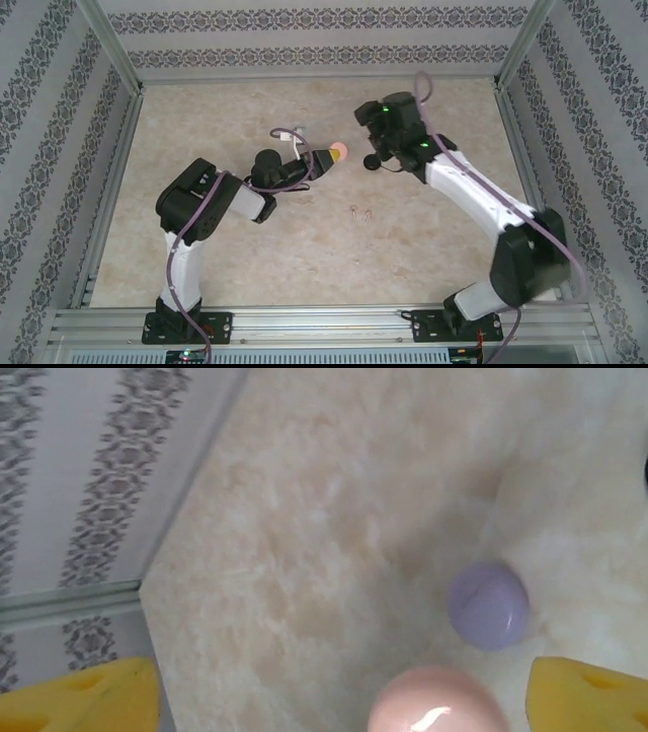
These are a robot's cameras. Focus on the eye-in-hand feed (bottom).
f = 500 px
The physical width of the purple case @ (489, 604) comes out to 1.9 in.
